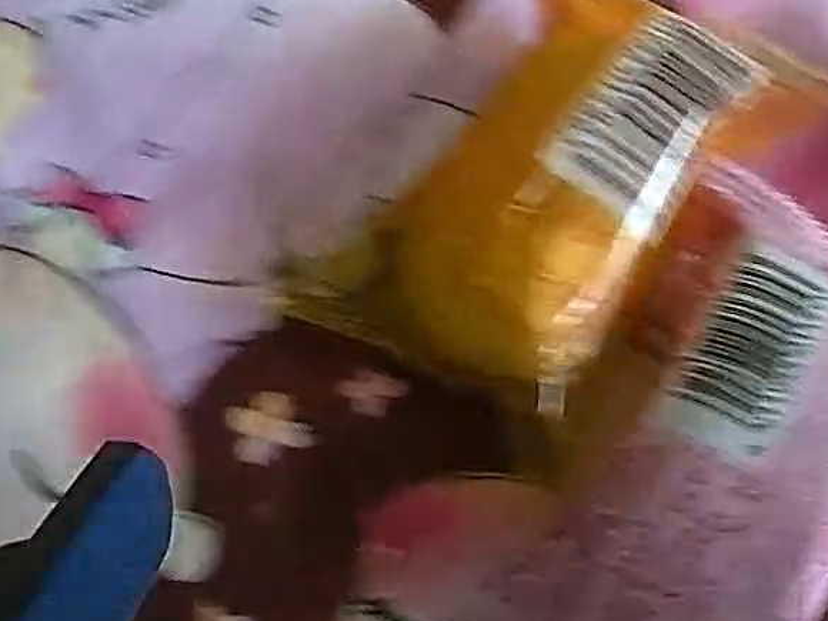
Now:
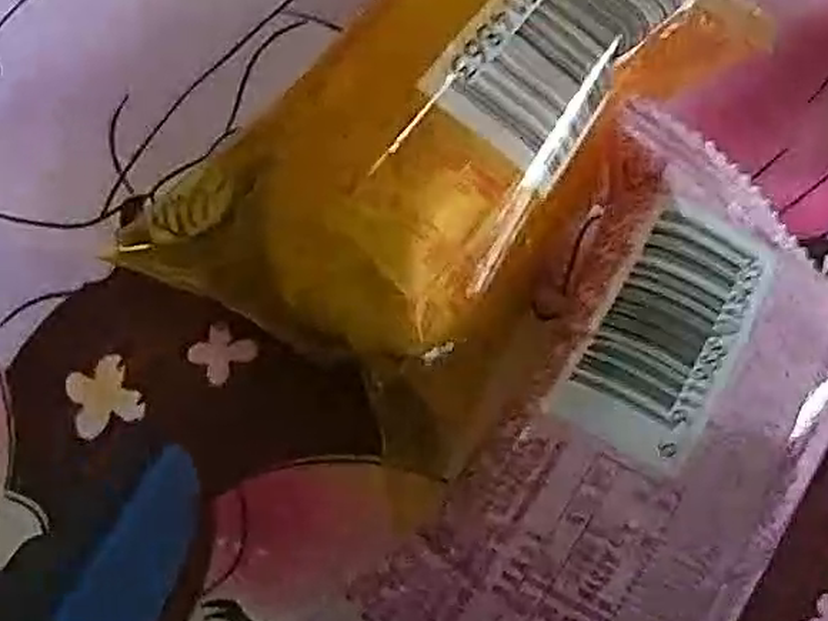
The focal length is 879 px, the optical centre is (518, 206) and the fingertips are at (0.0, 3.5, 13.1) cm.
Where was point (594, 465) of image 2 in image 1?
[692, 464]
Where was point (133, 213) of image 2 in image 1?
[289, 270]
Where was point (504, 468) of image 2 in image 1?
[615, 471]
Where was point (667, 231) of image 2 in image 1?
[749, 271]
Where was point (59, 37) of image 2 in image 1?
[211, 120]
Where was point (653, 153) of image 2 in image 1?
[735, 205]
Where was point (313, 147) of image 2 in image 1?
[446, 211]
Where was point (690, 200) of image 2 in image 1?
[768, 243]
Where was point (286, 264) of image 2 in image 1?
[427, 310]
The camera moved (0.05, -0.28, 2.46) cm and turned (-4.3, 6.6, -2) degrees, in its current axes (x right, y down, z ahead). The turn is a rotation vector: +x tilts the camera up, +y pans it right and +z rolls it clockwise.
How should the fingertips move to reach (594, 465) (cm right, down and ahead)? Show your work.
Same point in image 1: (692, 464)
Lens distortion: too large to triangulate
Depth by eye ~ 11.0 cm
Right of the camera = (x - centre x) * depth / focal length = (594 - 518) * 11.0 / 879 = 1.0 cm
Down from the camera = (y - centre y) * depth / focal length = (465 - 206) * 11.0 / 879 = 3.2 cm
From the fingertips = (right, down, depth) - fingertips = (1.0, 3.2, 11.0) - (0.0, 3.5, 13.1) = (1.0, -0.3, -2.1) cm
If I closed now, would that point be between the fingertips? yes
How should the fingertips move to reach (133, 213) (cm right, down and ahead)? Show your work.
Same point in image 1: (289, 270)
Lens distortion: too large to triangulate
Depth by eye ~ 13.8 cm
Right of the camera ~ -6.5 cm
Down from the camera ~ 0.1 cm
From the fingertips = (right, down, depth) - fingertips = (-6.5, 0.1, 13.8) - (0.0, 3.5, 13.1) = (-6.5, -3.4, 0.7) cm
If I closed now, would that point be between the fingertips? no
